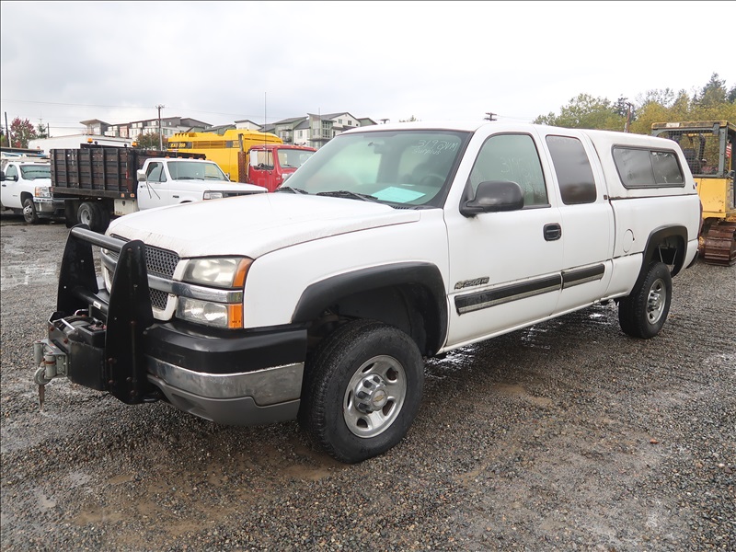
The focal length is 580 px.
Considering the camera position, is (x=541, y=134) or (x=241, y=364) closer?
(x=241, y=364)

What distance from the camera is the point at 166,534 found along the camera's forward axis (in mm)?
2627

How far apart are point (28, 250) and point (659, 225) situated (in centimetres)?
1166

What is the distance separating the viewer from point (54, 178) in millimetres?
16422

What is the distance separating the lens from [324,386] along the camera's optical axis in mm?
2928

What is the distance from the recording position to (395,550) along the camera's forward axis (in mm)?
2525

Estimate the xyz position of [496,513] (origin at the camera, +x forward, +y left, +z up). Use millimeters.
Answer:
(2791, -615, -1140)

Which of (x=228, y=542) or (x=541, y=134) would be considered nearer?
(x=228, y=542)

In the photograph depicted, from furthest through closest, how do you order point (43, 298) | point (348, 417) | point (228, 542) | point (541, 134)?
point (43, 298)
point (541, 134)
point (348, 417)
point (228, 542)

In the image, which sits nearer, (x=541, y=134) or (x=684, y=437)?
(x=684, y=437)

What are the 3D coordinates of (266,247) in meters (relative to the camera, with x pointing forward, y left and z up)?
(2.70, 0.47, 0.13)

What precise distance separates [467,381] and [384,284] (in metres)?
1.77

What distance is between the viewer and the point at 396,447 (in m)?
3.43

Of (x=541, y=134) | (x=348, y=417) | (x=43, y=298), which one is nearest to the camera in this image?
(x=348, y=417)

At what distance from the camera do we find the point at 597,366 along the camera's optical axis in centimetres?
491

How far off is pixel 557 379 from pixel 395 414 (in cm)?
183

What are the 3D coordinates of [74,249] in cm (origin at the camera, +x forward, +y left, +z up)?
(358, 180, 16)

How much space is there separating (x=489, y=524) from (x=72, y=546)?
1.87 m

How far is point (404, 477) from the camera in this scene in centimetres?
311

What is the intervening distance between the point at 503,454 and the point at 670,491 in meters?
0.86

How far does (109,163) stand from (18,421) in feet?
40.3

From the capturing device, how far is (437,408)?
4.01 meters

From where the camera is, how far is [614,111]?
44562 millimetres
